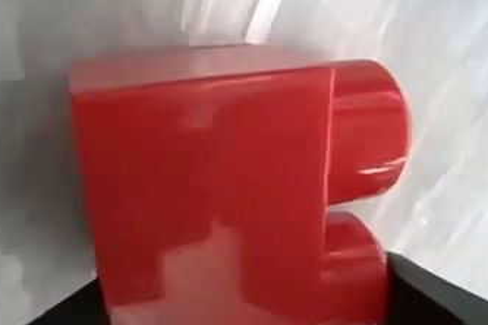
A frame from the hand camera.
Measured from the fingertips in the gripper frame, the red block lies 10 mm to the left, 22 mm up and 19 mm back.
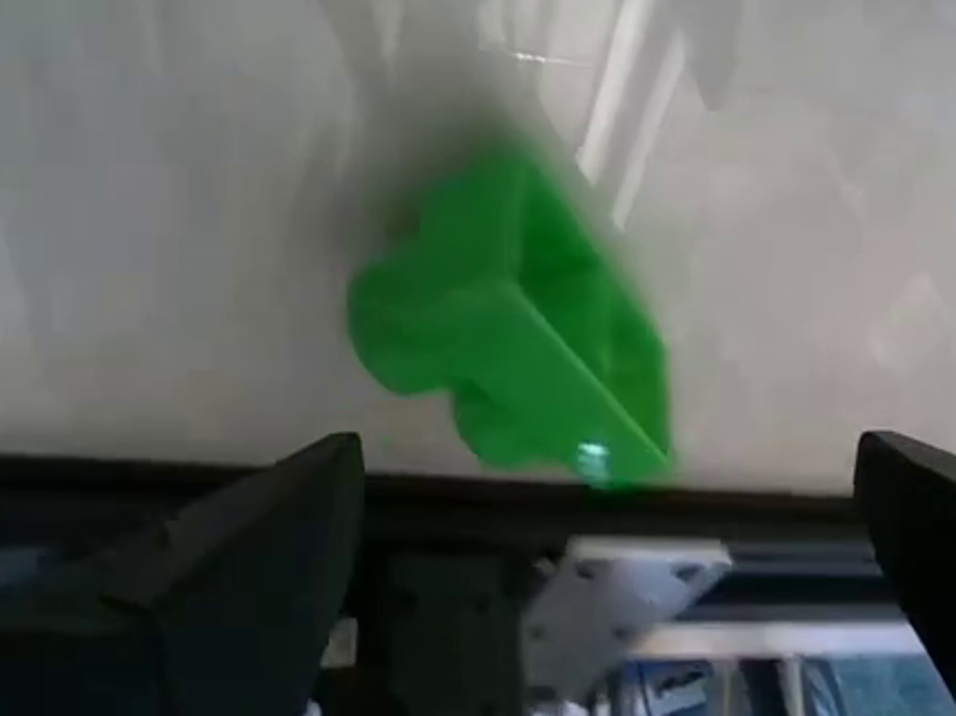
Measured from the fingertips in the gripper frame, the green block at (516, 347) lies 14 mm to the left, 18 mm up and 7 mm forward.
